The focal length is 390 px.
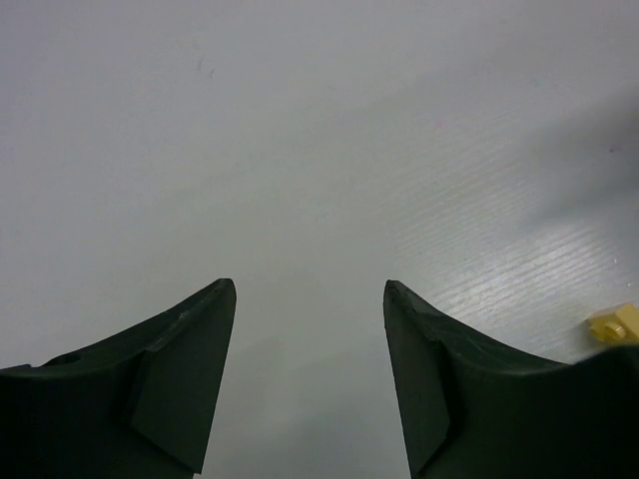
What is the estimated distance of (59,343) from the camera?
27.9 centimetres

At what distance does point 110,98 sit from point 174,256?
0.172 metres

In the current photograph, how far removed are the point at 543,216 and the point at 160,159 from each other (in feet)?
0.921

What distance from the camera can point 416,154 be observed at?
0.268 metres

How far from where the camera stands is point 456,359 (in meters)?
0.071

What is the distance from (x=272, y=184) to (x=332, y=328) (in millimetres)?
113

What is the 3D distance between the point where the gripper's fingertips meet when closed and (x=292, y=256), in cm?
11.5

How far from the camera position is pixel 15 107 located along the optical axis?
36.3cm

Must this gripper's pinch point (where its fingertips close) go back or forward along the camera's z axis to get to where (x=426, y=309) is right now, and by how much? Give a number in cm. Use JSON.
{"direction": "back", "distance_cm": 4.0}

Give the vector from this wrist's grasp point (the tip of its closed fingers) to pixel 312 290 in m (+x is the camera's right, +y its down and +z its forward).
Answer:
(-0.001, 0.013, 0.104)

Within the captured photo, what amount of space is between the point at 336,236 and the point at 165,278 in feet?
0.416

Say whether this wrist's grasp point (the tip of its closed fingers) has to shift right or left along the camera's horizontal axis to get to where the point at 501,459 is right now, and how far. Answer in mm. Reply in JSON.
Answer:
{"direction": "right", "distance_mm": 33}

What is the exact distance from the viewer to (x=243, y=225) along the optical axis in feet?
0.914

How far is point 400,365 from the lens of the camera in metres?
0.120

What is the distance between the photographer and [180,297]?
0.271 meters

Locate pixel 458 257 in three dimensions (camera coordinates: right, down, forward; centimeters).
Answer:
(8.5, 0.8, 24.1)

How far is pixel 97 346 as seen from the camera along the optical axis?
0.085 meters

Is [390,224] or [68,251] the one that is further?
[68,251]

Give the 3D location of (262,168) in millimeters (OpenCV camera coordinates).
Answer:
(-45, -57, 290)

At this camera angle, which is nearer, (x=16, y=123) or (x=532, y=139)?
(x=532, y=139)

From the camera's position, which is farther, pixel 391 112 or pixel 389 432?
pixel 391 112

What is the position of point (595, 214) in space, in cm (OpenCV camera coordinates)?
(16.5, -1.9, 23.3)

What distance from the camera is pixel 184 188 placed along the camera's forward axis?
29.8 cm

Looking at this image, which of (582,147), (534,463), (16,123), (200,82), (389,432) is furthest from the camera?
(16,123)

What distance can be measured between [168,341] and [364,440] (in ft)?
0.558

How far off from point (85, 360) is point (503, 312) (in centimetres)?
21.6

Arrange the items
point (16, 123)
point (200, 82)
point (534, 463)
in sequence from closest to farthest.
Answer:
point (534, 463) → point (200, 82) → point (16, 123)
